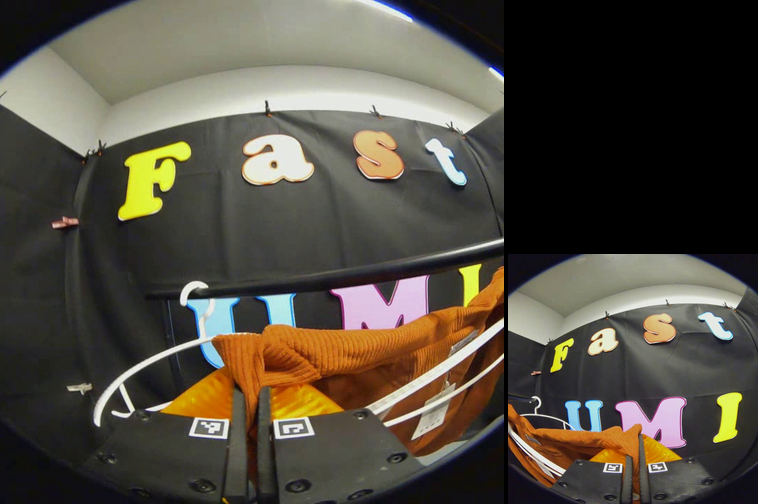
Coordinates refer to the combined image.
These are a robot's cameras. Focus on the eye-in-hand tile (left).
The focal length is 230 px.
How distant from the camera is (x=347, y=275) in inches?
6.93

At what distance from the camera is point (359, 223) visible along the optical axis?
2.051ft

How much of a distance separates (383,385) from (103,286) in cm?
78.6

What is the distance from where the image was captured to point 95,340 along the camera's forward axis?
22.75 inches

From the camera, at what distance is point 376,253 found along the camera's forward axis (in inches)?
23.68

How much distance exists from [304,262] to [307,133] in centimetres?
54.5

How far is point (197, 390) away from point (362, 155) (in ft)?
2.806

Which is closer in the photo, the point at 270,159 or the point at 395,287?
the point at 395,287

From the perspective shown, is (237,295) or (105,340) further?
(105,340)

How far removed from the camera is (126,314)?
60.6cm

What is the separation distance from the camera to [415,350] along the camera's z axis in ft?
0.442

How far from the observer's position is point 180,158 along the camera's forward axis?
717 mm

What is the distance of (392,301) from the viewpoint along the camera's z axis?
54.3cm

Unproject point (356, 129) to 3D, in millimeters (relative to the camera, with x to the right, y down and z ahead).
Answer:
(412, -553, 691)

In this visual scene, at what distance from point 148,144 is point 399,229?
1.006 meters

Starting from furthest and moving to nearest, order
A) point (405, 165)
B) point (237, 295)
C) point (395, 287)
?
1. point (405, 165)
2. point (395, 287)
3. point (237, 295)

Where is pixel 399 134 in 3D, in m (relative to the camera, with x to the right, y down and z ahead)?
(0.621, -0.567, 0.663)
